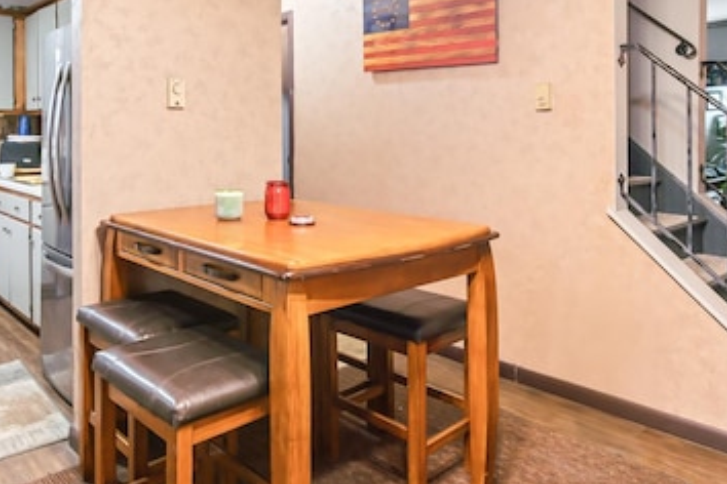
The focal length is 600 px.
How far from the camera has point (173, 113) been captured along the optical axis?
2.35m

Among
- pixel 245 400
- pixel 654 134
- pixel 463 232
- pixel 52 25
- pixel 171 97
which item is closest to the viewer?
pixel 245 400

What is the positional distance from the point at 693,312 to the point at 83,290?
2349mm

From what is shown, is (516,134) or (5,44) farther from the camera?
(5,44)

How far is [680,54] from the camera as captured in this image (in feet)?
9.84

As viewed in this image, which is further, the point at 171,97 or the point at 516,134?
the point at 516,134

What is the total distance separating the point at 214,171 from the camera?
8.28 ft

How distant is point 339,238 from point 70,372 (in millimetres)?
1486

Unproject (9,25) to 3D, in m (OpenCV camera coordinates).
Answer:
(-2.60, -1.59, 4.01)

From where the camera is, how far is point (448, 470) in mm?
2278

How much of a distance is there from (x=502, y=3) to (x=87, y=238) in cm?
217

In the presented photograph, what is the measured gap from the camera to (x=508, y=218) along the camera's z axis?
3033 mm

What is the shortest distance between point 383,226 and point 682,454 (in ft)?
4.94

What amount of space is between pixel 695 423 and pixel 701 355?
0.27 m

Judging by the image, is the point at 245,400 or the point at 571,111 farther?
the point at 571,111

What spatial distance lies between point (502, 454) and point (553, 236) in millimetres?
1014

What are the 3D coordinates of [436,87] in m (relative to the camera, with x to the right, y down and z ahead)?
(0.39, -0.85, 3.21)

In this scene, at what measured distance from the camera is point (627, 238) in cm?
264

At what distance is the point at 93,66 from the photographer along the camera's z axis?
82.1 inches

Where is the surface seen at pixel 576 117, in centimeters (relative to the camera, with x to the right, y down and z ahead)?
(93, -57, 272)

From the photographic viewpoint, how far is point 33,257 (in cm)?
326

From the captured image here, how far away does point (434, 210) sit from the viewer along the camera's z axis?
3.31m

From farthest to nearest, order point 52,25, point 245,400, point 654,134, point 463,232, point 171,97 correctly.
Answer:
point 52,25
point 654,134
point 171,97
point 463,232
point 245,400
